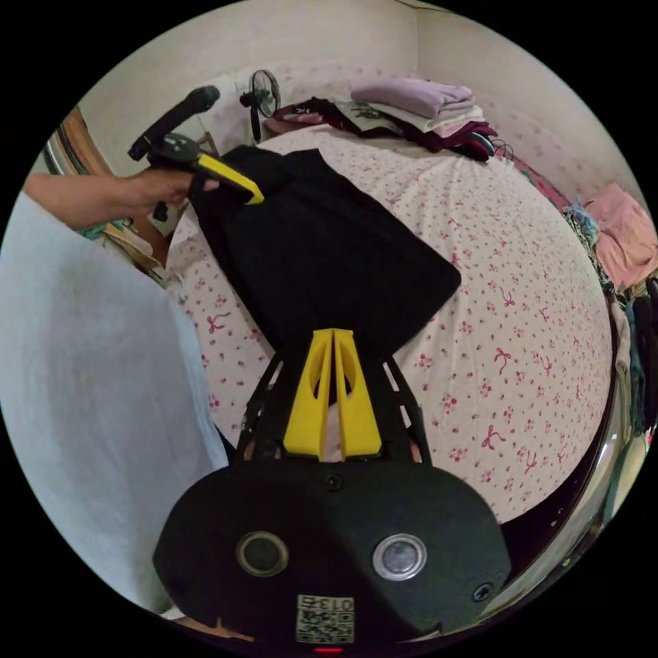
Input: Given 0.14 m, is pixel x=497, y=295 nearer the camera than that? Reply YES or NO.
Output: NO
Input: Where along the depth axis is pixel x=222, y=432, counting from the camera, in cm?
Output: Its depth is about 16.5 cm.
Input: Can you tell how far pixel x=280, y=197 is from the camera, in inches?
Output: Estimated at 9.9 in.
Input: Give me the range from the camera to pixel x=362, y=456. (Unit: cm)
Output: Maybe 5.8 cm.
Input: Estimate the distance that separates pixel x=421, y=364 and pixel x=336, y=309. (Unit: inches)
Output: About 3.9 in.
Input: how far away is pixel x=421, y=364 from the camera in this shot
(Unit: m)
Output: Looks like 0.173 m.
